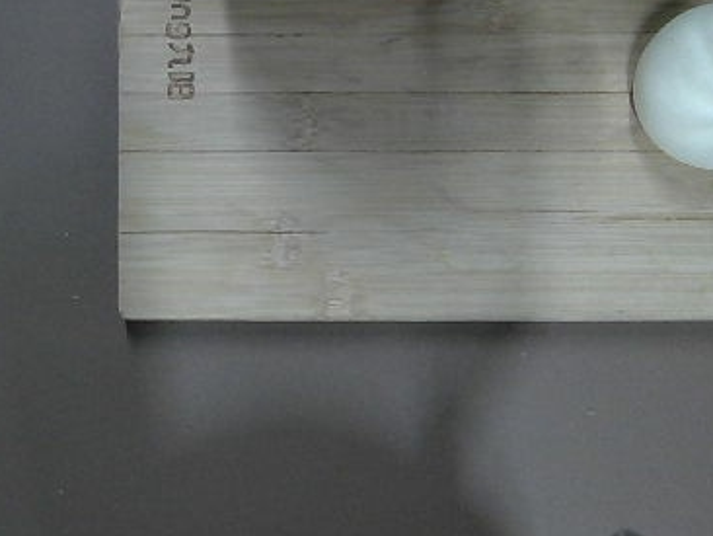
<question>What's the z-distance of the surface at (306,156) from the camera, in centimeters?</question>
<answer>34.3 cm.</answer>
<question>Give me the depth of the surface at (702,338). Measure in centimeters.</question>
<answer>37.0 cm.</answer>
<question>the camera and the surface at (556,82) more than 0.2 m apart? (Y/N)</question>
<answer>Y.</answer>
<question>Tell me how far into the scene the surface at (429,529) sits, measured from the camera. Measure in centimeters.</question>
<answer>36.6 cm.</answer>
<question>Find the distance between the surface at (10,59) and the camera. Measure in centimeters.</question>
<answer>34.0 cm.</answer>
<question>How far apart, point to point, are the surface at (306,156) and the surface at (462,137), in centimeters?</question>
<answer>6.0 cm.</answer>
